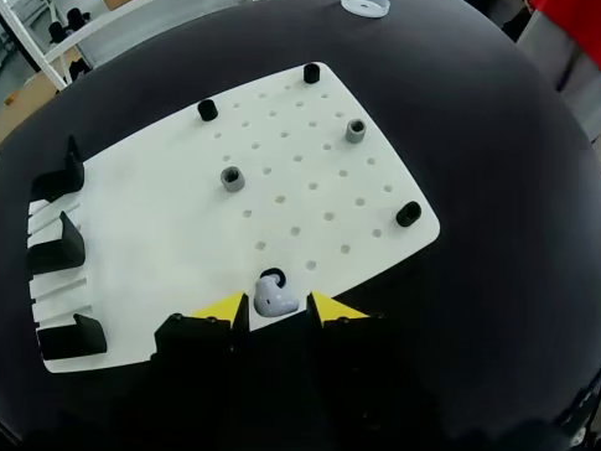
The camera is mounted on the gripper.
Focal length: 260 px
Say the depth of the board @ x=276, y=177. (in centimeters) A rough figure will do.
about 15 cm
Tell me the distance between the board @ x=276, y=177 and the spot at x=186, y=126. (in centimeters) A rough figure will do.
about 8 cm
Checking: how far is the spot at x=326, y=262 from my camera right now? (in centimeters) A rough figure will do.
about 14 cm
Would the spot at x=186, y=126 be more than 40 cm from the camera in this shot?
no
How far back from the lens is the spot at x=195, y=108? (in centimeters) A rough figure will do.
about 17 cm
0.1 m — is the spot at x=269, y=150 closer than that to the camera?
no
